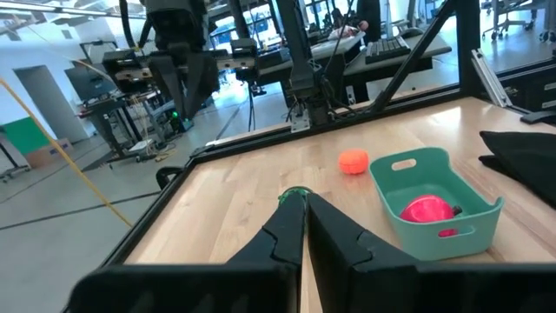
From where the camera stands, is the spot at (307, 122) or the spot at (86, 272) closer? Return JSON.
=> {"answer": "spot at (307, 122)"}
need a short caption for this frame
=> Gripper over a lab workbench
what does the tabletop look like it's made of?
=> light-coloured wood
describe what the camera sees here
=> A dark gripper reaches over a wooden table holding a green basket with a pink item in it, an orange object and a black cloth-like item, with another robot arm and office desks behind.
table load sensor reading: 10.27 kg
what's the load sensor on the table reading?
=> 10.27 kg
